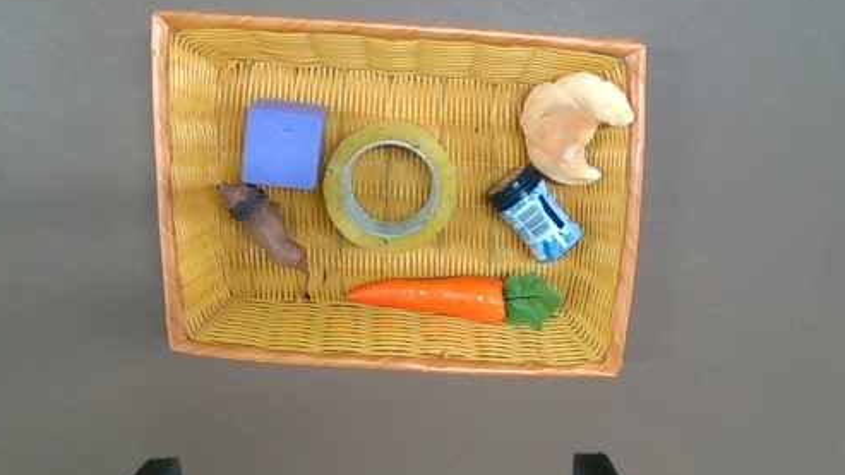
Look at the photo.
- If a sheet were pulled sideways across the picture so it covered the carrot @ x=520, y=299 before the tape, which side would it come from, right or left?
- Right.
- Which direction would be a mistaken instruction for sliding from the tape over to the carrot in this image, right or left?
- Left.
